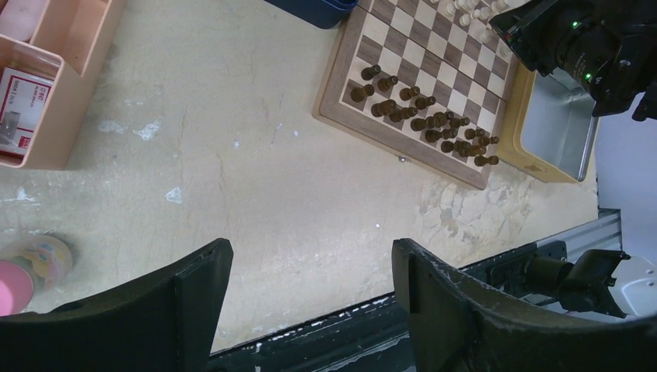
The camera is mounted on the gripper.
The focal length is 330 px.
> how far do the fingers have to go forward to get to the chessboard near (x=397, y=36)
about 0.351 m
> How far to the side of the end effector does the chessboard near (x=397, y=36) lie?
right 0.091 m
